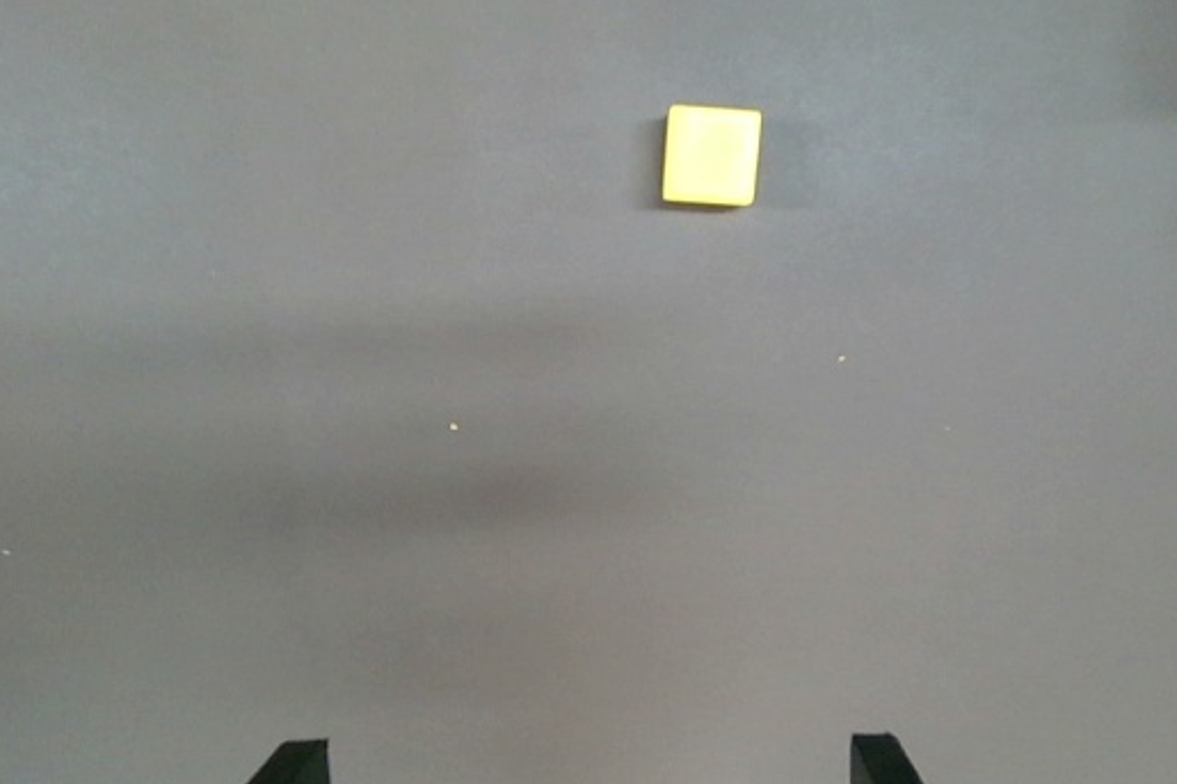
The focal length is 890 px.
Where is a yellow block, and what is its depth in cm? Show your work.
Location: (714, 142)
Edges: (708, 204), (715, 109)
Size in pixels = √((715 - 708)² + (204 - 109)²) = 95 px
Physical size ≈ 5.0 cm
Distance = focal length · physical size / size in pixels = 890 · 5.0 / 95 = 46.8 cm
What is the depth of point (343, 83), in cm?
51.0
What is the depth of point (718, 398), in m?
0.553
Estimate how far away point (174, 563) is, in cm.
58.3
